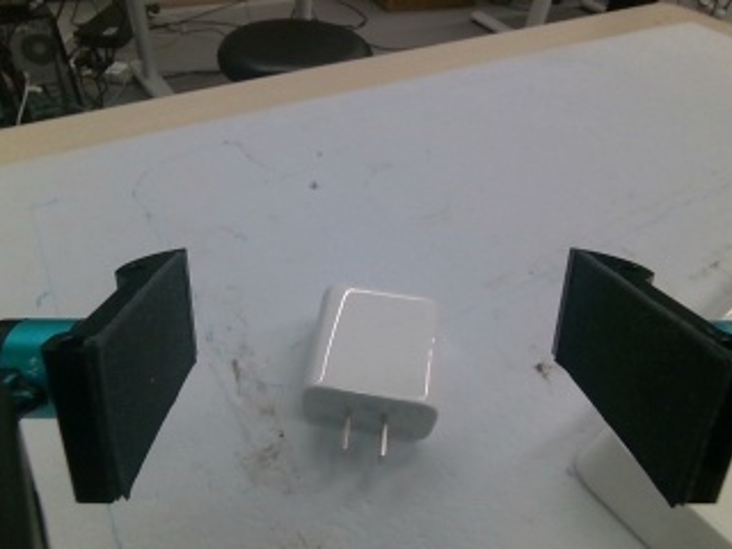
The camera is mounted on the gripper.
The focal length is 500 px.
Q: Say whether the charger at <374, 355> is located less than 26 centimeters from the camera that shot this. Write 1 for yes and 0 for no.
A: 1
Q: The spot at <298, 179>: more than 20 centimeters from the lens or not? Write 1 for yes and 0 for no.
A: 1
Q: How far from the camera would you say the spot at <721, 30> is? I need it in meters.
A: Around 0.552 meters.
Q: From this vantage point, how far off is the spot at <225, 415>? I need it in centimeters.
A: The depth is 18.3 centimeters.
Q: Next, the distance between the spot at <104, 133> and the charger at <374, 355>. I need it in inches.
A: approx 9.7 inches
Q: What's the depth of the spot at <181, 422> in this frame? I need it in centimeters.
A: 17.8 centimeters, roughly.
